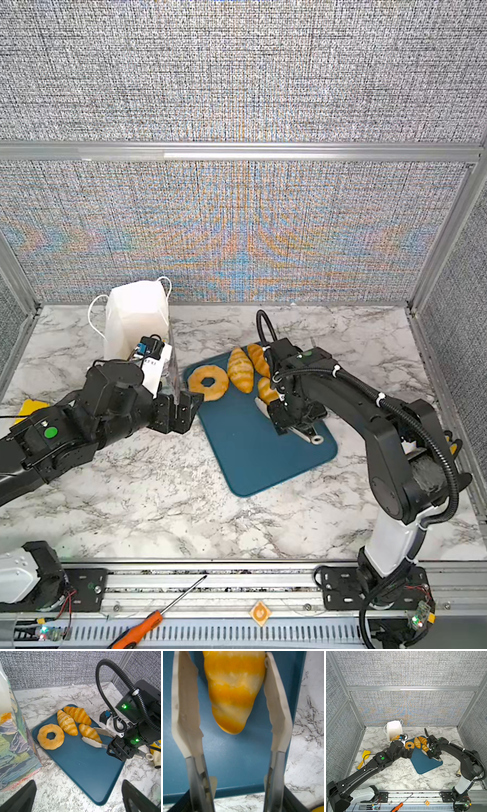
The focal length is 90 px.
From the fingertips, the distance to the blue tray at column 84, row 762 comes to 11 inches.
